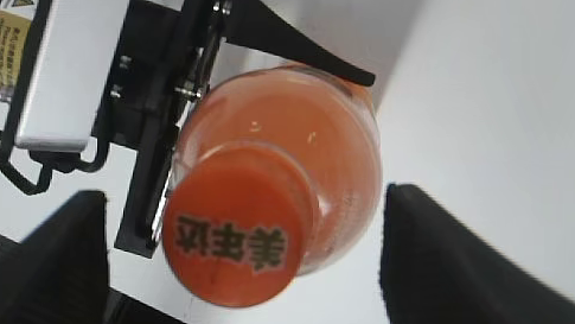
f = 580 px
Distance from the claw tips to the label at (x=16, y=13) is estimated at 7 inches.
